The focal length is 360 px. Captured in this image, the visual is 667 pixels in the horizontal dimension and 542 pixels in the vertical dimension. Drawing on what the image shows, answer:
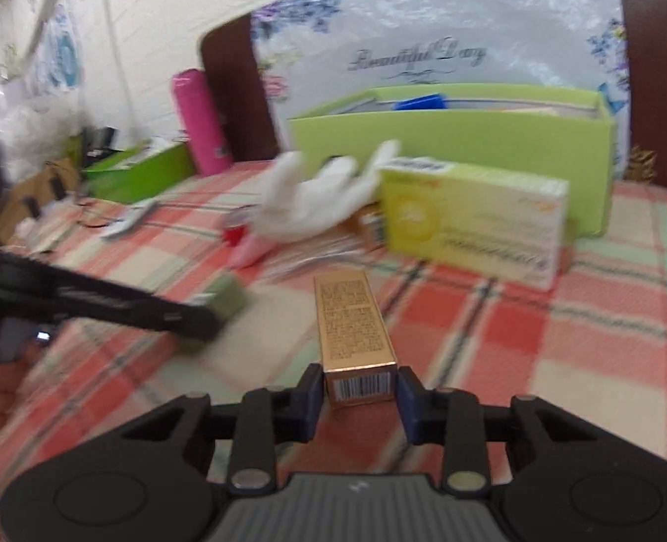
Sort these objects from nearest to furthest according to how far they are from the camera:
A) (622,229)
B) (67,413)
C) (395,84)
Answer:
(67,413) < (622,229) < (395,84)

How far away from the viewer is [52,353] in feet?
0.833

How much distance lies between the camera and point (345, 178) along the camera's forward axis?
0.258 meters

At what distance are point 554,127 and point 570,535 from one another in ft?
0.764

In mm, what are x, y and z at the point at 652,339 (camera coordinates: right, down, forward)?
(173, 36, 143)

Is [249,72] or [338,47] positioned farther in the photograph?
[249,72]

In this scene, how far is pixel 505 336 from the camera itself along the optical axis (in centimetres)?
17.7

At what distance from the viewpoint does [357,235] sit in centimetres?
27.2

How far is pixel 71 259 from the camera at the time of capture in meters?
0.435

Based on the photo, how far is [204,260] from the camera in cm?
32.7

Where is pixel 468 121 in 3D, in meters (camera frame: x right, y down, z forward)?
(0.092, -0.104, 0.228)

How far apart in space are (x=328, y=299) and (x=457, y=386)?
73 millimetres

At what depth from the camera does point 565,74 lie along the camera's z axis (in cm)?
27.8

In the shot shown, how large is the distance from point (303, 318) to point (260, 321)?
1.18 inches

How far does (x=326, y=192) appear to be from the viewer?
25.4cm

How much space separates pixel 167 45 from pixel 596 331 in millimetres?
829

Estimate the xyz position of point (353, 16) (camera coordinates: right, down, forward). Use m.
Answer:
(0.019, -0.311, 0.371)

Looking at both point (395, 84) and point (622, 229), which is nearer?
point (622, 229)

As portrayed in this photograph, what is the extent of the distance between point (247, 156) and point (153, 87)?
0.354m

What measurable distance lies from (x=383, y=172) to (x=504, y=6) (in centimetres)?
25.3

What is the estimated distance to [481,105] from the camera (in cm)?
34.8

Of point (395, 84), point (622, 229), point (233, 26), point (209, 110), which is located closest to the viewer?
point (622, 229)

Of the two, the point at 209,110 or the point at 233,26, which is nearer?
the point at 233,26
